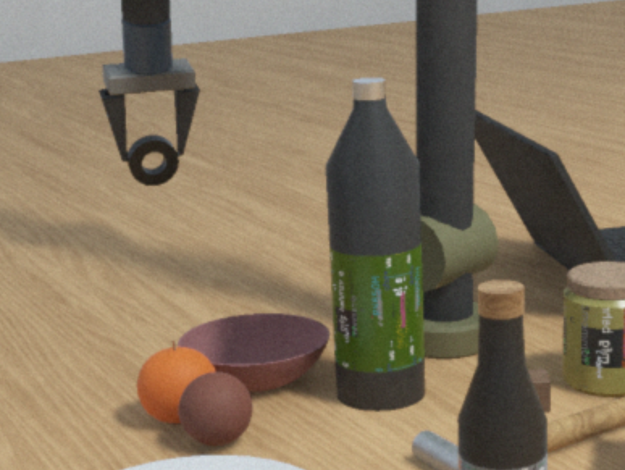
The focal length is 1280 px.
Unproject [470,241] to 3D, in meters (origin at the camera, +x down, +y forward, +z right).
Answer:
(0.007, 1.330, 0.165)

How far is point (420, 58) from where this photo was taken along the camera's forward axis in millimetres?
1287

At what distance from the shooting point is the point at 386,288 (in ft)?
3.89

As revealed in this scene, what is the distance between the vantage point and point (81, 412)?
49.57 inches

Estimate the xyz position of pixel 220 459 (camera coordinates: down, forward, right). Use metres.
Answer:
(0.193, 1.103, -0.079)

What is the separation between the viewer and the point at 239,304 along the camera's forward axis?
5.111ft

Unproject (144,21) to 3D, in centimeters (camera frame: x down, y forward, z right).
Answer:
(-26.3, 159.9, -20.7)

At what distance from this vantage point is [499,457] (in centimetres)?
82.6

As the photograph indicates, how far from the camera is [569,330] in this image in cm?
122.7

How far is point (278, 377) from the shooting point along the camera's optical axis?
1.25 m

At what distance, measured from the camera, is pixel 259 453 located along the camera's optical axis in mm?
1145

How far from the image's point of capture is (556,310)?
1.47 meters
